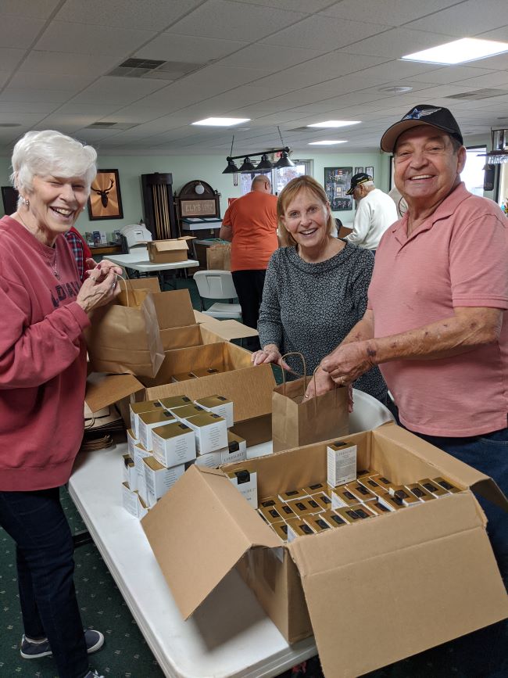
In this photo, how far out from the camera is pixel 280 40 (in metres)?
3.65

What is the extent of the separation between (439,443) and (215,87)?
15.1ft

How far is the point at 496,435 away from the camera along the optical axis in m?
1.33

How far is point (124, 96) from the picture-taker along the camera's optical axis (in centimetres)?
526

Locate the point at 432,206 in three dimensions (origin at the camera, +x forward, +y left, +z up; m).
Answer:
(1.40, -0.48, 0.36)

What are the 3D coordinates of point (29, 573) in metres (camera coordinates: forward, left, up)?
(1.58, 0.68, -0.71)

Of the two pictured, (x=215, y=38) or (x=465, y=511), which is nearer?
(x=465, y=511)

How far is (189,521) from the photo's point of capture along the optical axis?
37.0 inches

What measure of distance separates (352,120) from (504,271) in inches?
291

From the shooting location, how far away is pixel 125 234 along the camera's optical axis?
9766mm

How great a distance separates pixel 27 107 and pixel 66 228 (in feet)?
17.0

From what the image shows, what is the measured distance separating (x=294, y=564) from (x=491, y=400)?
77cm

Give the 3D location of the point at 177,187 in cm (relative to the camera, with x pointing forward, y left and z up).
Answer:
(1166, 173, 341)

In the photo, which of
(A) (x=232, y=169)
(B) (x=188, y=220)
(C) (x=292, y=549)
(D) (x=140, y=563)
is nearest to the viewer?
(C) (x=292, y=549)

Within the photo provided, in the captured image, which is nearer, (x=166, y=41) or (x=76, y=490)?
(x=76, y=490)

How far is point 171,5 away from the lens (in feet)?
9.53

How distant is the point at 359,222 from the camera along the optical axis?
17.1ft

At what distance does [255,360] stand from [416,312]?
635 millimetres

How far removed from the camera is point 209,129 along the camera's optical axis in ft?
26.1

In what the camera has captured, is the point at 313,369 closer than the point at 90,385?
No

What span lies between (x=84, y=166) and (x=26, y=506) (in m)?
0.88

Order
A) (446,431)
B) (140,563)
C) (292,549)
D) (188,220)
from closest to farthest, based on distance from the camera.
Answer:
(292,549)
(140,563)
(446,431)
(188,220)

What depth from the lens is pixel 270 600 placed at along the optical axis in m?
0.91
